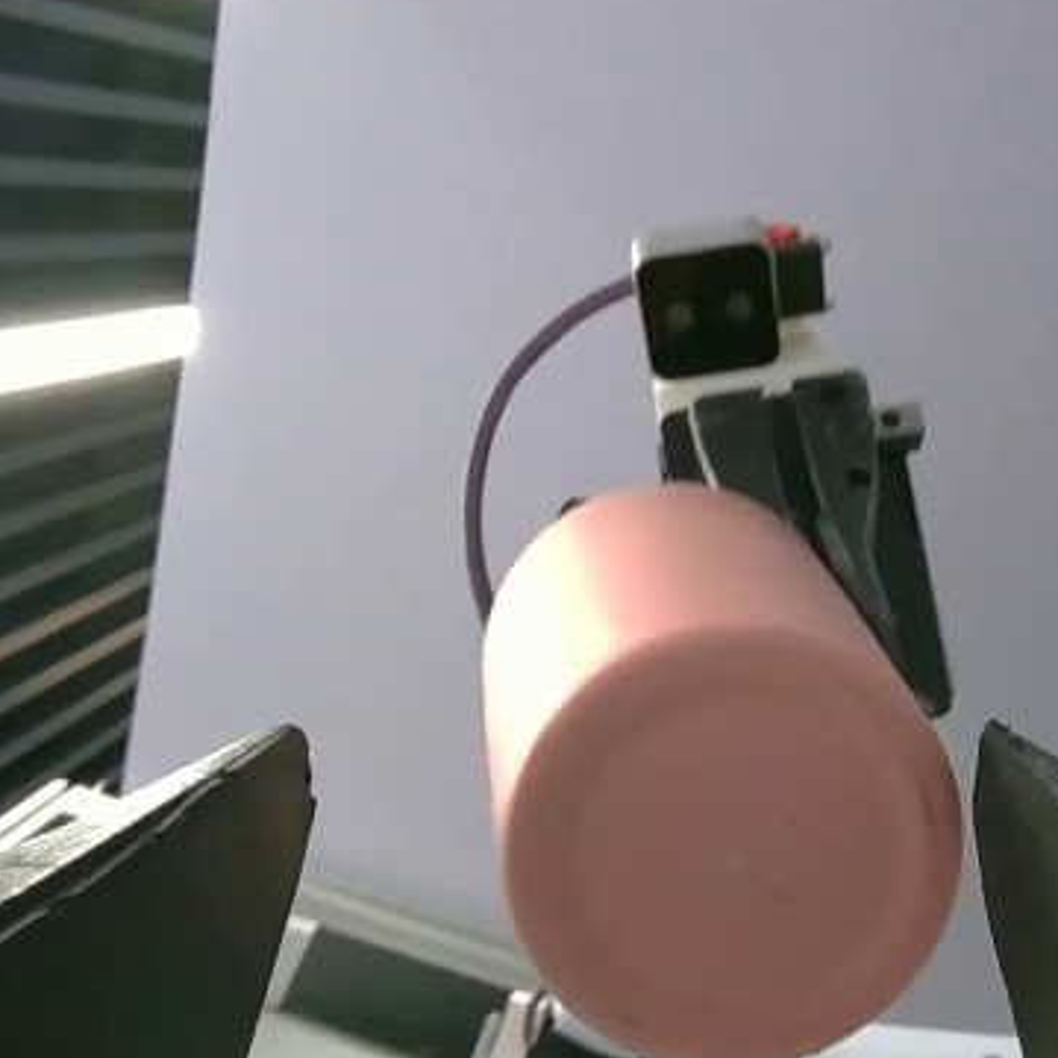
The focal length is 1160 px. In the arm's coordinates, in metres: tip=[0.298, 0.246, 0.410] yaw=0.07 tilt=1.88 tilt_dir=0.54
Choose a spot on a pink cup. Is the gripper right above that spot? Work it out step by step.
Pink cup: pixel (730, 806)
Spot straight below the gripper: (652, 757)
Error right in the image ≈ -0.003 m
Error up in the image ≈ 0.001 m
Image right, in the arm's axes = (cos(yaw), sin(yaw)) = (cos(0.07), sin(0.07)) = (0.998, 0.070)
Image up, in the arm's axes = (-sin(yaw), cos(yaw)) = (-0.070, 0.998)
Move = error right * image right + error up * image up = -0.003 * (0.998, 0.070) + 0.001 * (-0.070, 0.998) = (-0.003, 0.001) m
New position = tip + move = (0.298, 0.246) + (-0.003, 0.001) = (0.295, 0.247) m
Length of the move = sqrt((-0.003)^2 + 0.001^2) = 0.003 m
Lined up (within 0.02 m)? 0.003 < 0.02, so yes
